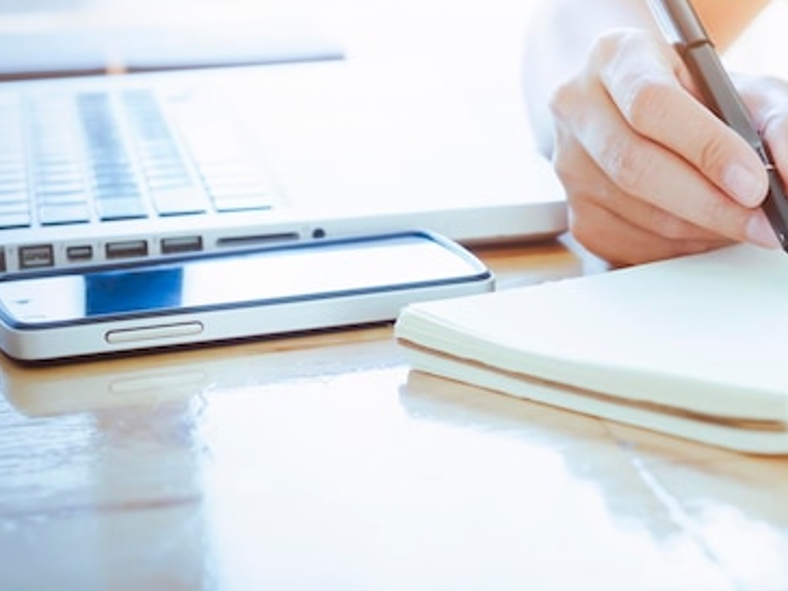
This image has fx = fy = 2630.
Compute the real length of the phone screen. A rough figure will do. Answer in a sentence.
The physical length of the phone screen comes to roughly 120 millimetres.
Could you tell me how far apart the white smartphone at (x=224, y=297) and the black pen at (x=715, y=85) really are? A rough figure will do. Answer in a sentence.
A straight line from the white smartphone at (x=224, y=297) to the black pen at (x=715, y=85) would be 138 millimetres long.
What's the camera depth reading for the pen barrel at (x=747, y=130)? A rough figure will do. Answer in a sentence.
The camera sees the pen barrel at (x=747, y=130) at a depth of 671 millimetres.
